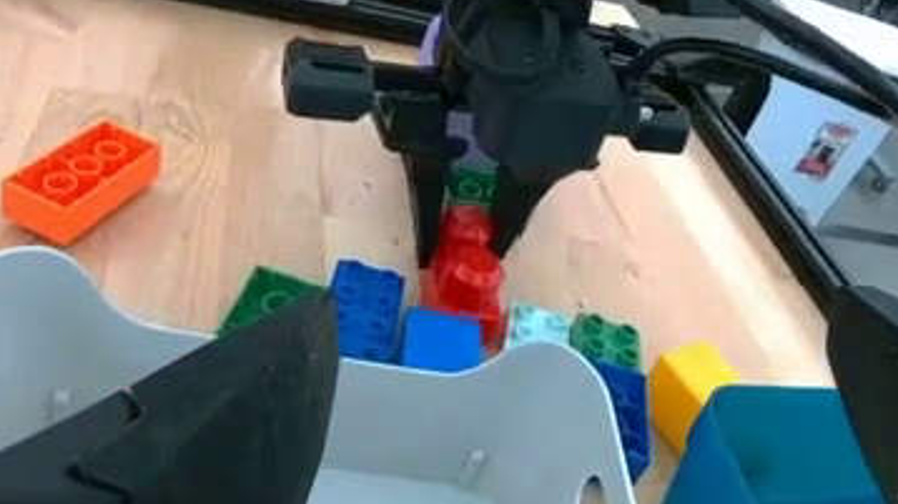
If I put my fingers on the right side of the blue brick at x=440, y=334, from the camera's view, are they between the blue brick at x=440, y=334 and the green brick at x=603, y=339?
yes
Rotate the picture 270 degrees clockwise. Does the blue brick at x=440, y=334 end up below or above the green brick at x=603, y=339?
below
